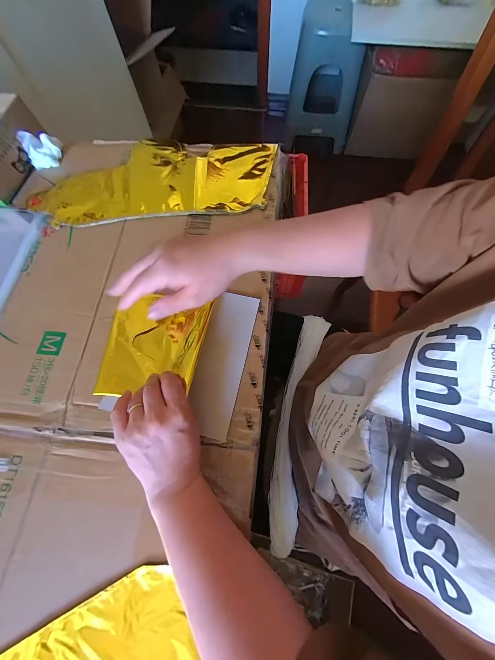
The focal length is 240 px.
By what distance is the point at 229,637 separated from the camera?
173mm

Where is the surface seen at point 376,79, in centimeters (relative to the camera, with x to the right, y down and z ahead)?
(65.9, -128.3, 125.5)

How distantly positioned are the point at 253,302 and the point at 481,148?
0.82 m

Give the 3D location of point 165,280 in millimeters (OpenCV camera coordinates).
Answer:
(-82, -49, 245)

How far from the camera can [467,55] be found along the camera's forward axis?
1.13 metres

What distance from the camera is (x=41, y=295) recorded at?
365 millimetres

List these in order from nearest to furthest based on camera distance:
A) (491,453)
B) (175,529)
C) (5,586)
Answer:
1. (491,453)
2. (175,529)
3. (5,586)

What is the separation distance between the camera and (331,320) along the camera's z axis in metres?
0.66

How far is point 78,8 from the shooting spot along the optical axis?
77.1 cm

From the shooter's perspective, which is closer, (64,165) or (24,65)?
(64,165)

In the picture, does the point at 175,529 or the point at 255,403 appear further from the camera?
the point at 255,403

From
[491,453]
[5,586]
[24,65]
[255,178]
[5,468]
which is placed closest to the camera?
[491,453]

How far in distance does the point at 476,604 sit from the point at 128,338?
0.37 metres

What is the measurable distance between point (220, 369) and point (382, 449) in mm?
190

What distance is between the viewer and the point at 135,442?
23.5cm

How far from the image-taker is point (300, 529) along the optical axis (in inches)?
15.79

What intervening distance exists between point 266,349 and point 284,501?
10.63 inches

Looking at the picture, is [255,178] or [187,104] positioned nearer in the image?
[255,178]

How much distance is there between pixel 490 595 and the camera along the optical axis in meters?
0.12

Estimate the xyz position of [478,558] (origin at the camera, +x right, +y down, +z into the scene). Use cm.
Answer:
(12.3, 12.2, 13.1)

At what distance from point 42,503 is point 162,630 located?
184 millimetres

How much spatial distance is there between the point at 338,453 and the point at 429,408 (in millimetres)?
110

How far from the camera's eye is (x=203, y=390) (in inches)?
11.90
